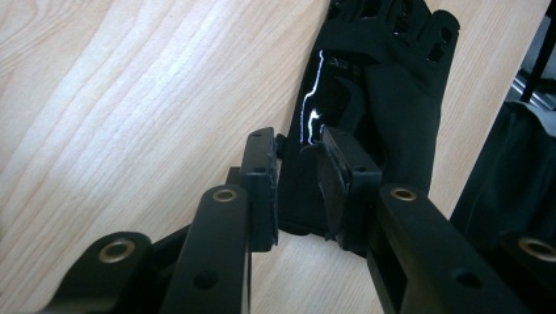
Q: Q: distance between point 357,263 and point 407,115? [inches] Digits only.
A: 3.7
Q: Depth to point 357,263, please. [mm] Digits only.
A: 169
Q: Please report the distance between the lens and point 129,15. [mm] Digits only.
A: 171
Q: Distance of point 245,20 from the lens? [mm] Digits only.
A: 186
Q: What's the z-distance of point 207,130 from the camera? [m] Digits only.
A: 0.167
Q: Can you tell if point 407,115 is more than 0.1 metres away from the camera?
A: Yes
